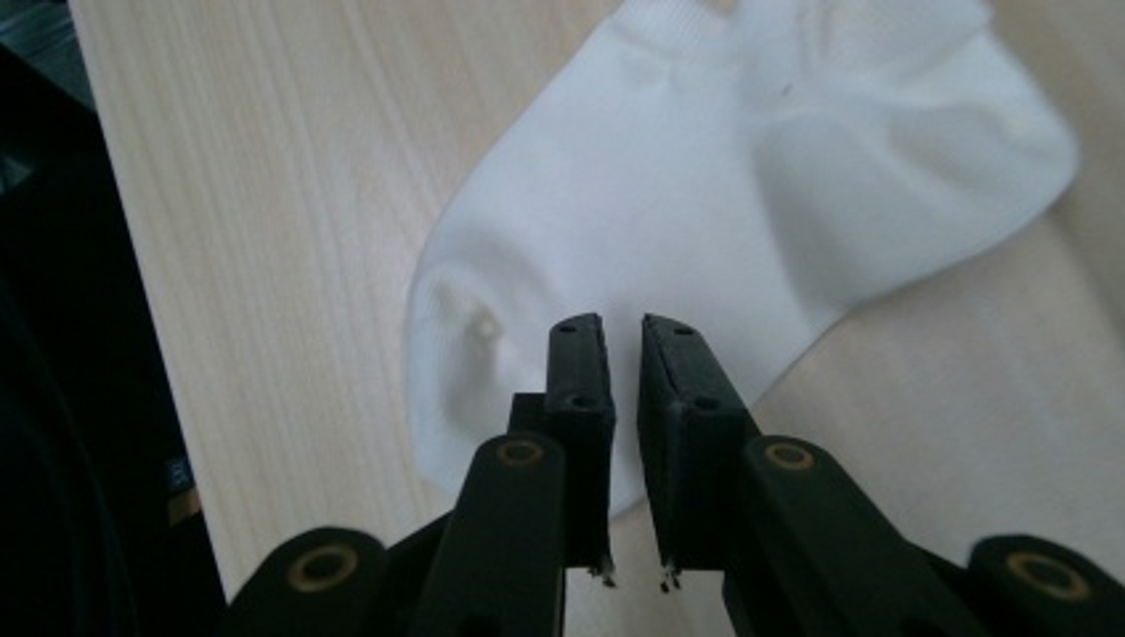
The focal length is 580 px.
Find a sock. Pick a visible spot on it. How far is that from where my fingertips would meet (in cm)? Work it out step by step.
Where the fingertips would meet: at (607, 352), depth ≈ 11.2 cm
Sock: at (741, 211), depth ≈ 12.7 cm
Ahead = object depth − fingertip depth = 12.7 − 11.2 = 1.5 cm
Right of the fingertips ≈ 3.1 cm
Down from the fingertips ≈ -3.0 cm
Total distance = √(ahead² + right² + down²) = √(1.5² + 3.1² + (-3.0)²) = 4.6 cm
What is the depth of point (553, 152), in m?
0.138
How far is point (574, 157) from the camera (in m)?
0.136
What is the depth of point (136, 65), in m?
0.165
